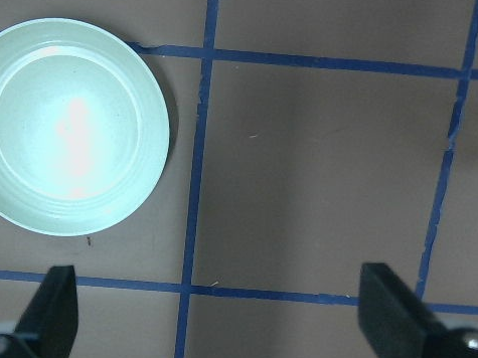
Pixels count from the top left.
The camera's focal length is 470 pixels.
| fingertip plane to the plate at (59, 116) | 290 millimetres |
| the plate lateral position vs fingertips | left 134 millimetres |
